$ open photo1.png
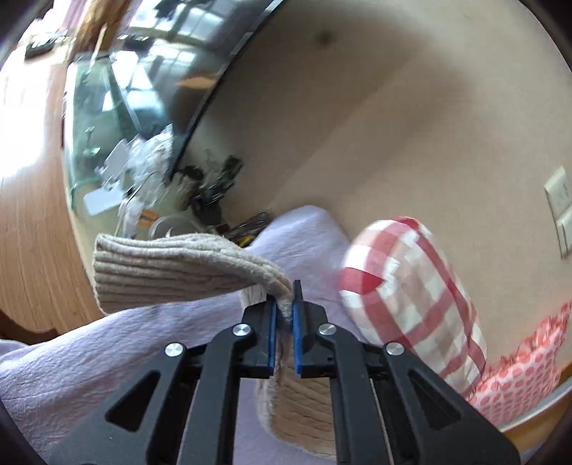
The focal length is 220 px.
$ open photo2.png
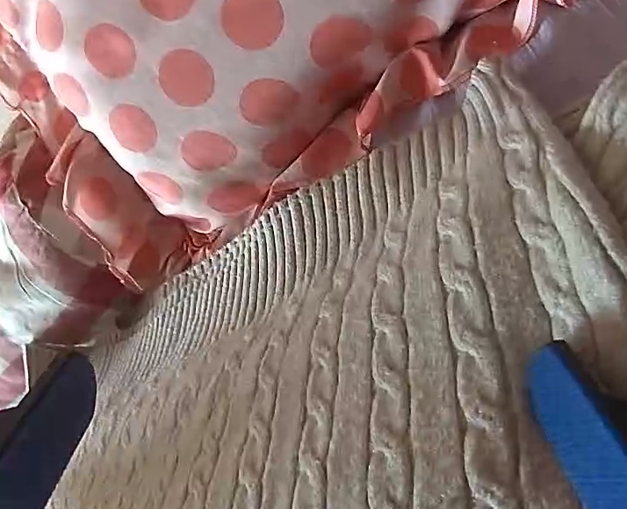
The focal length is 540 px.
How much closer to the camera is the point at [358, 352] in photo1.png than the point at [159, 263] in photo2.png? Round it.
29 centimetres.
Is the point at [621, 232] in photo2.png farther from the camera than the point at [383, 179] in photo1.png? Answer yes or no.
No.
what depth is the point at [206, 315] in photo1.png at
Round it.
19 centimetres.
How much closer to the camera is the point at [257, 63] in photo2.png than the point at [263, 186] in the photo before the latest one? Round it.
36 centimetres.
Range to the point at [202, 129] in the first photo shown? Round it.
63 centimetres.
